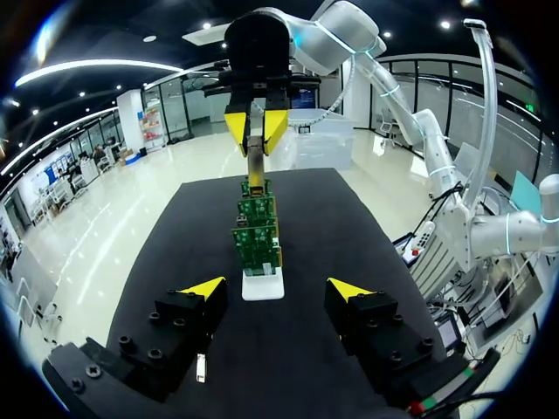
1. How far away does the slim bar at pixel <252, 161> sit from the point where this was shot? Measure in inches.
It's 6.0 inches away.
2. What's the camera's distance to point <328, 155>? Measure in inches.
97.0 inches or so.
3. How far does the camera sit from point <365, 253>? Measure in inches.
Point <365, 253> sits about 15.5 inches away.
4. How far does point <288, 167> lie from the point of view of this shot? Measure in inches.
104.4 inches.
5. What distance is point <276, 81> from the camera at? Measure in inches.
That's 6.6 inches.
